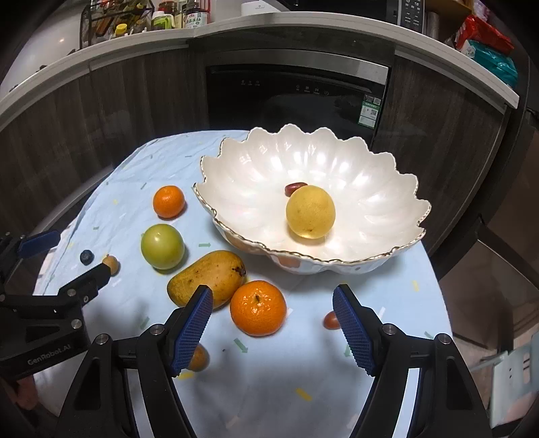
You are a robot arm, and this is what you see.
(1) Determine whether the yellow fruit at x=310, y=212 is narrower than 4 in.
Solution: yes
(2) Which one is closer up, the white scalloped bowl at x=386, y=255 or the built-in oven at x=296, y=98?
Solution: the white scalloped bowl
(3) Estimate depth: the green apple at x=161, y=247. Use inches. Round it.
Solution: 7 in
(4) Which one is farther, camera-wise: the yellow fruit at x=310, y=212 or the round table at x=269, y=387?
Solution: the yellow fruit
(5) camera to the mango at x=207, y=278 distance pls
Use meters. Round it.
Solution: 0.17 m
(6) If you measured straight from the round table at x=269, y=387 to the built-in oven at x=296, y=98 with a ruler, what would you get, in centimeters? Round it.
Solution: 62 cm
